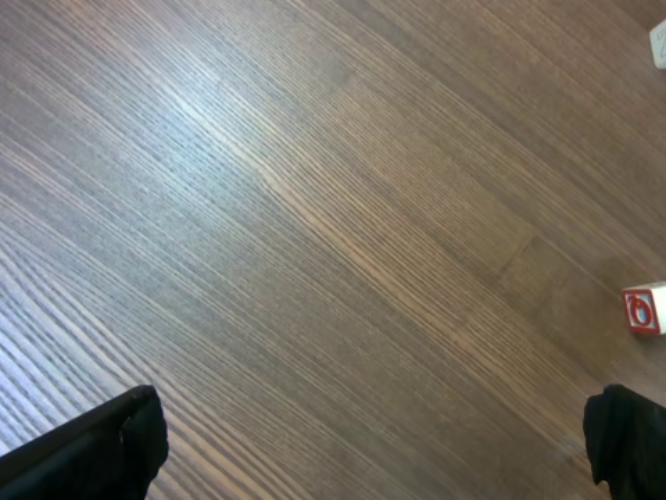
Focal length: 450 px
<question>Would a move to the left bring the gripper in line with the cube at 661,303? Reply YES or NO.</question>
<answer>NO</answer>
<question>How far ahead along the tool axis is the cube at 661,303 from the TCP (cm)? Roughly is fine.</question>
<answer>Around 17 cm forward.</answer>
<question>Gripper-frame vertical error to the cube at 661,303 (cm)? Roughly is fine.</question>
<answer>It's 8 cm down.</answer>
